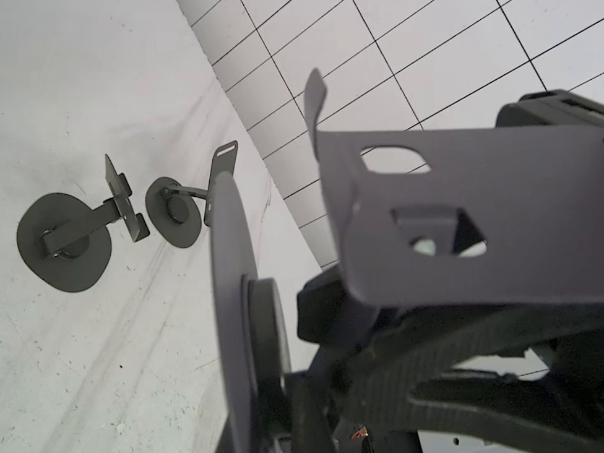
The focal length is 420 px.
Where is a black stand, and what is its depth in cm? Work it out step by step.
Pixel: (64, 241)
Endpoints: (52, 193), (108, 259)
Span in pixels = √((108 − 52)² + (259 − 193)²) = 87 px
True span ≈ 7.6 cm
Distance from the camera = focal length × true span ÷ span in pixels = 420 × 7.6 ÷ 87 = 36.7 cm
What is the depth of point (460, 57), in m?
0.62
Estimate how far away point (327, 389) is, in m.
0.09
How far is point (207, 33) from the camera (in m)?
0.78
